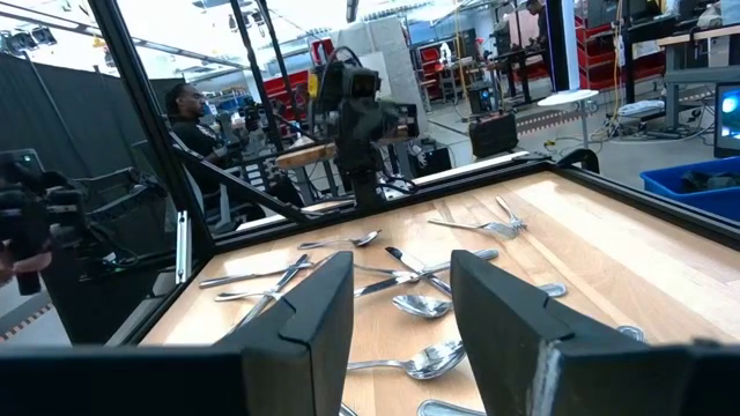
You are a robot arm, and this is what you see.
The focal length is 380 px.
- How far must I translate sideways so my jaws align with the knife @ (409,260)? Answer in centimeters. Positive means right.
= 4.6
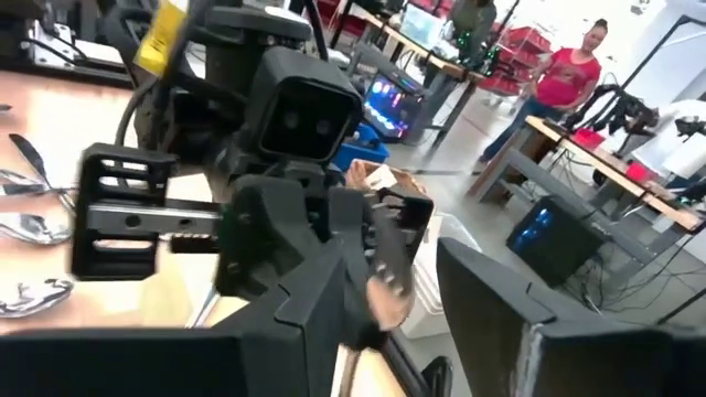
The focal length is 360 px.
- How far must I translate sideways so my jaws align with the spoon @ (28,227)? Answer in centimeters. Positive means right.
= -34.2
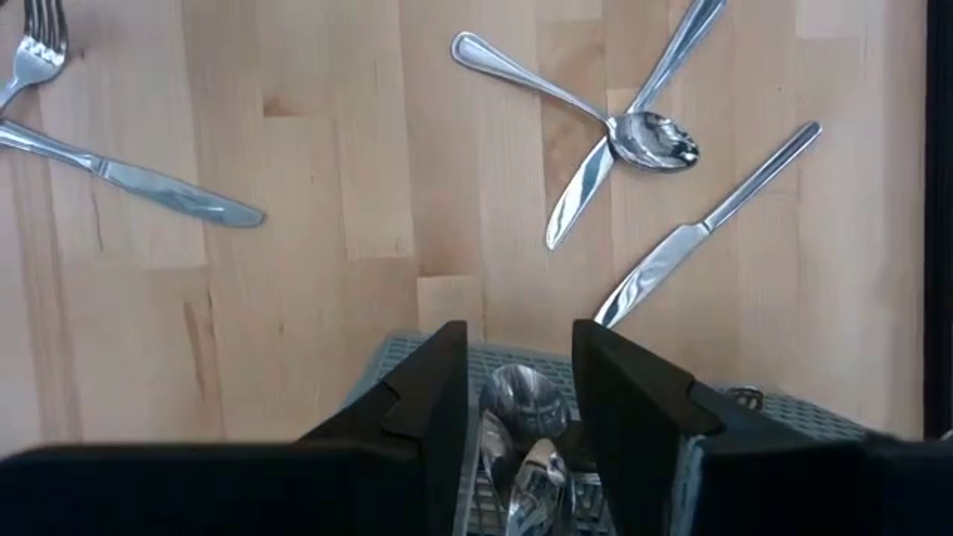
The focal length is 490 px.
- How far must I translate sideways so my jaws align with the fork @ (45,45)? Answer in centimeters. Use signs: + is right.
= -28.3
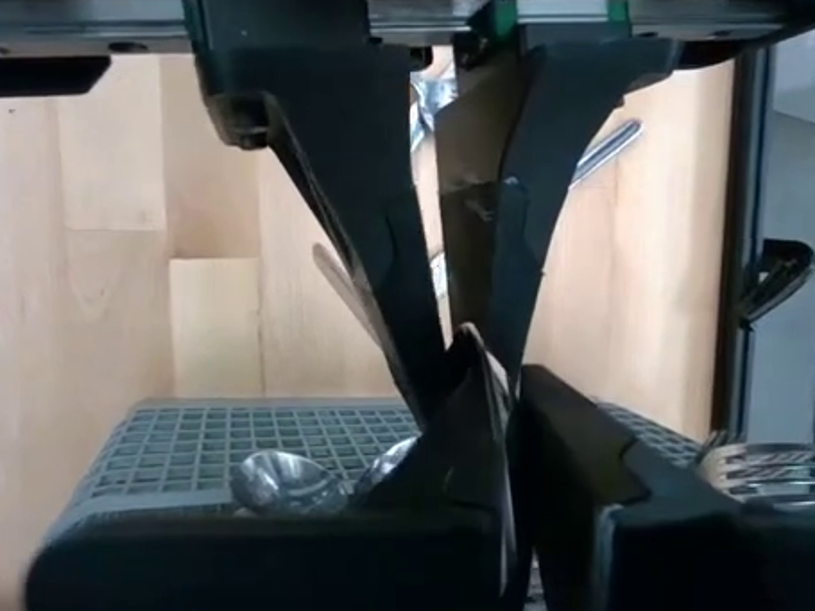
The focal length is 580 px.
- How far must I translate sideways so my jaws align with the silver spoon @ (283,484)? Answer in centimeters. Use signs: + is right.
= -7.2
